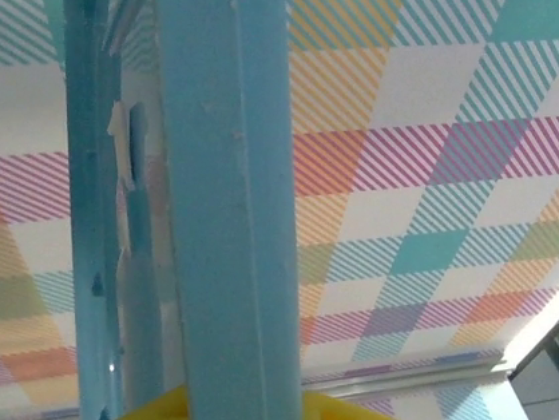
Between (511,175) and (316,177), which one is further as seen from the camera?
(511,175)

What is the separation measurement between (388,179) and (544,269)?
37.6cm

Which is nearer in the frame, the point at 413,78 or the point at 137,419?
the point at 137,419

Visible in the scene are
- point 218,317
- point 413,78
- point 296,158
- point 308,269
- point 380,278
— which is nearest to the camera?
point 218,317

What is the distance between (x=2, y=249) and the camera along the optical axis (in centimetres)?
52.0

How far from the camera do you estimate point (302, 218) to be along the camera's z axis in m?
0.587

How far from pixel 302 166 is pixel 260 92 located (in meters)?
0.464

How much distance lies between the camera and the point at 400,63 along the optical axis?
454 mm

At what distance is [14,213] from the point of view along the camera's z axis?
48.6cm

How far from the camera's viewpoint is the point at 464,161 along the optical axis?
568 millimetres

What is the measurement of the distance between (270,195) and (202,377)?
0.075ft

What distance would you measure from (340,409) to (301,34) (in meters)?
0.371

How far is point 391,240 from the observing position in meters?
0.652

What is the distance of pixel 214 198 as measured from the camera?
0.060 meters

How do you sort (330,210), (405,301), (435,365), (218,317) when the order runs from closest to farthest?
1. (218,317)
2. (330,210)
3. (405,301)
4. (435,365)

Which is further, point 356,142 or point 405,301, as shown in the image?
point 405,301

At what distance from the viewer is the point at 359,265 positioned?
0.682 meters

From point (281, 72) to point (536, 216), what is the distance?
27.34 inches

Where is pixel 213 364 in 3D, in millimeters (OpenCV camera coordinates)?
(-8, 18, 61)

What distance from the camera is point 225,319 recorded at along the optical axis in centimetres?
6.1

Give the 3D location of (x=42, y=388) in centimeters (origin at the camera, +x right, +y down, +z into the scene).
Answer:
(-35.9, 27.1, 77.1)

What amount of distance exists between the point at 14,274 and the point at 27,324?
0.108 meters

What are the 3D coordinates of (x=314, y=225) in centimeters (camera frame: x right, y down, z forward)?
(4.0, 1.8, 60.0)
